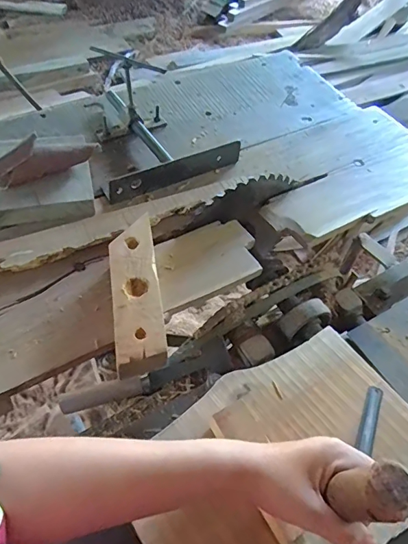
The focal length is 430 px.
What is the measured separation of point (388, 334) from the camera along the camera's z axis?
0.666 m

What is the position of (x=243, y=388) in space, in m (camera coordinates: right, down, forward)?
(0.052, 0.153, 0.571)

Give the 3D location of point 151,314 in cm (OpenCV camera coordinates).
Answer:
(-6.6, 5.2, 54.0)

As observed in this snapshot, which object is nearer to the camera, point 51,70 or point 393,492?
point 393,492

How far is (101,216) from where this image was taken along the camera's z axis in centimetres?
67.6

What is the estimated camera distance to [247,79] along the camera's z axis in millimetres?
987

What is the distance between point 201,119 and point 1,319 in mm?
552

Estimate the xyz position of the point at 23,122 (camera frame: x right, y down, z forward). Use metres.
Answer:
(-0.349, -0.289, 0.837)

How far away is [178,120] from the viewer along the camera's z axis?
0.874 metres

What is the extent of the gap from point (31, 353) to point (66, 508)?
28.0 centimetres

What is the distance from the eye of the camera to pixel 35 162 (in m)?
0.679

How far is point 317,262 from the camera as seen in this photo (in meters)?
0.754

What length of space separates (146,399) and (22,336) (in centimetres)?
21.2

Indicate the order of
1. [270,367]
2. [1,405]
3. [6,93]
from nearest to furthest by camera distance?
1. [1,405]
2. [270,367]
3. [6,93]

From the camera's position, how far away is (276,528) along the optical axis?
45.3 cm

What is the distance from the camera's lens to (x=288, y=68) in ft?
3.378

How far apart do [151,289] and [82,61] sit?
233.9 centimetres

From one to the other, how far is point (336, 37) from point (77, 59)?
146.8 centimetres

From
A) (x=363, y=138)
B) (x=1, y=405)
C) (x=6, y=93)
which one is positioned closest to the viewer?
(x=1, y=405)

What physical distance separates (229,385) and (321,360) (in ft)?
0.446

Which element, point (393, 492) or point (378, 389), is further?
point (378, 389)

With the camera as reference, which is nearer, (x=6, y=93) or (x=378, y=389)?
(x=378, y=389)

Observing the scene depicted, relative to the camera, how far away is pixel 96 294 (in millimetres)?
609
